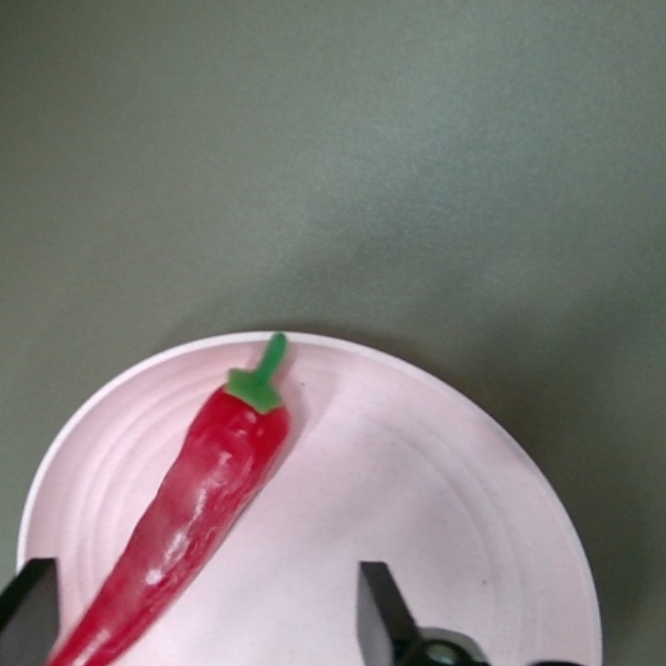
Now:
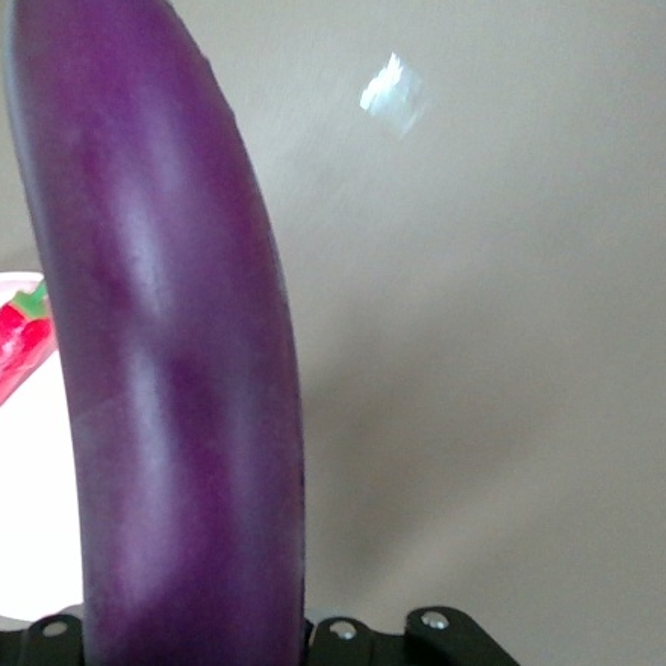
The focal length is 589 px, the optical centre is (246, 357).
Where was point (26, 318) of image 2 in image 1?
[249, 414]
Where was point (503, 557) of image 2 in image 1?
out of view
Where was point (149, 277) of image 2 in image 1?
out of view
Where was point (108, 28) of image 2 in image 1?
out of view
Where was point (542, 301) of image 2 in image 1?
out of view
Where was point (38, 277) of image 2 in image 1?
[256, 344]
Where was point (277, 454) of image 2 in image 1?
moved
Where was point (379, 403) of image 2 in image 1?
out of view
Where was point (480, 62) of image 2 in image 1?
out of view
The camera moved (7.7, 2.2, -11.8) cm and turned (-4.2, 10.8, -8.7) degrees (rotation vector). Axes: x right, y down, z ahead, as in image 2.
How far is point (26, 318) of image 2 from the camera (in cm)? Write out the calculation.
Same point in image 1: (249, 414)
Lens distortion: small
Without the rotation = (249, 414) rotated by (4.2, -10.8, 8.7) degrees = (132, 363)
Disparity in x = 132 - 26 = 106 px
Pixels from centre = 132 - 246 = -114 px
Depth = (focal length * move right - pixels from centre * move ahead) / disparity = (589 * 7.7 - (-114) * (-11.8)) / 106 = (4535.3 - 1345.2) / 106 = 3190.1 / 106 = 30.1 cm
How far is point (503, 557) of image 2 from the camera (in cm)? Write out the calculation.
Same point in image 1: out of view, so can't triangulate
Depth ~ 33.1 cm
